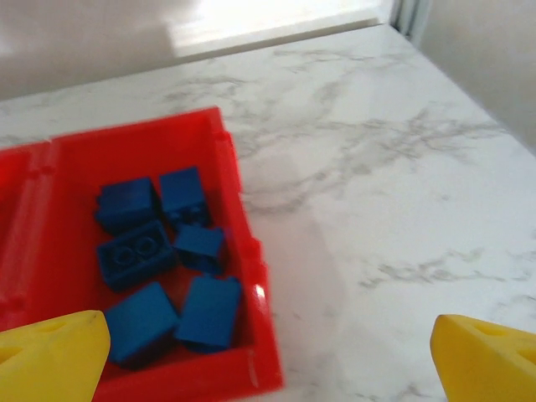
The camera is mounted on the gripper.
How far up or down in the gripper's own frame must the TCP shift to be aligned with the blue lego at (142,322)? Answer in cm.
down: 7.1
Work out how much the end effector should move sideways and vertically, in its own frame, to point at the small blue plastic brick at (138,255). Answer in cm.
left: 9.4, then down: 5.8
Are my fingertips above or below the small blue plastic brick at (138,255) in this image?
below
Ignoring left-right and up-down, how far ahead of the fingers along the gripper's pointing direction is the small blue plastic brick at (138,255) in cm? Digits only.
12.6
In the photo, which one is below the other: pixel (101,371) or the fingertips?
pixel (101,371)
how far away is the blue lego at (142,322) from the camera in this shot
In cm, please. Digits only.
19.0
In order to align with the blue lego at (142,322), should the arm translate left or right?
left
